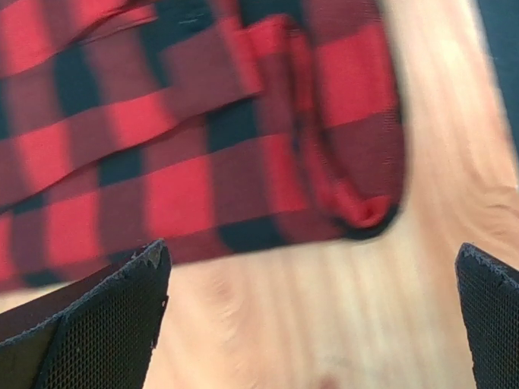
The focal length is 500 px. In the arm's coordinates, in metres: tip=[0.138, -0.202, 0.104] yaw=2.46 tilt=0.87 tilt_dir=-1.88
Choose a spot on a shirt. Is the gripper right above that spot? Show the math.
Shirt: at (96, 100)
Where the gripper would land: (388, 224)
Error right in the picture: about -0.168 m
Error up in the picture: about 0.062 m
Picture right, in the arm's axes = (cos(yaw), sin(yaw)) = (cos(2.46), sin(2.46)) = (-0.777, 0.630)
Picture up, in the arm's axes = (-sin(yaw), cos(yaw)) = (-0.630, -0.777)
Move = error right * picture right + error up * picture up = -0.168 * (-0.777, 0.630) + 0.062 * (-0.630, -0.777) = (0.091, -0.154) m
New position = tip + move = (0.138, -0.202) + (0.091, -0.154) = (0.229, -0.356) m
Distance to move = sqrt(0.091^2 + (-0.154)^2) = 0.179 m
Lined up (within 0.02 m)? 0.179 >= 0.02, so no
